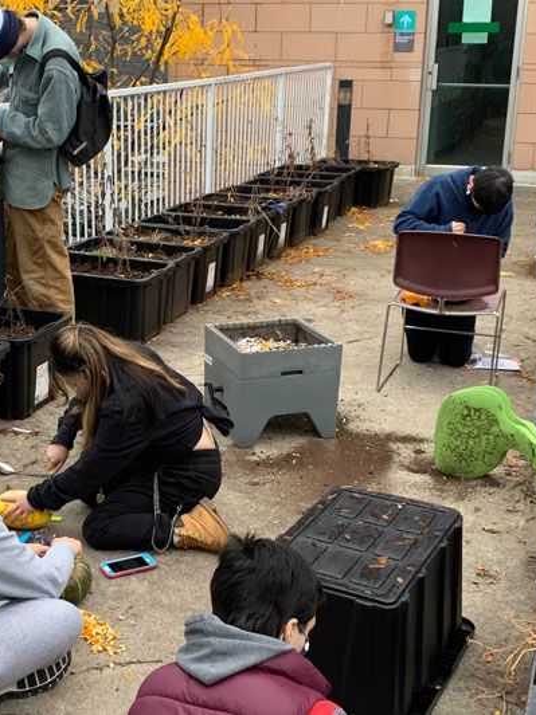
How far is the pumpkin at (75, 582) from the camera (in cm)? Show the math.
Endpoints: (87, 562), (70, 603)
True span ≈ 16.3 cm
Apparent span = √((87 − 70)² + (603 − 562)²) = 44 px
Focal length ≈ 970 px
Depth = focal length × true span ÷ apparent span = 970 × 16.3 ÷ 44 = 359.3 cm
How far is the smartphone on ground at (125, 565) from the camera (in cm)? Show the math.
Endpoints: (100, 571), (155, 560)
True span ≈ 22.2 cm
Apparent span = √((155 − 100)² + (571 − 560)²) = 56 px
Depth = focal length × true span ÷ apparent span = 970 × 22.2 ÷ 56 = 384.5 cm
